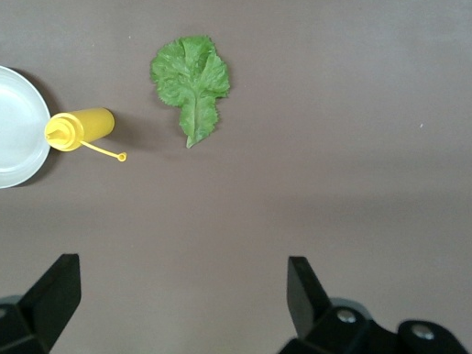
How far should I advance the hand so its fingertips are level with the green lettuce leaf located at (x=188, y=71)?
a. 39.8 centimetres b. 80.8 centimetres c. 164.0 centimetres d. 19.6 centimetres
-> a.
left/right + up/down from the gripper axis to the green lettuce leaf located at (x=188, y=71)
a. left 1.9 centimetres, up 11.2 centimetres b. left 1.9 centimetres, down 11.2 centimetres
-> a.
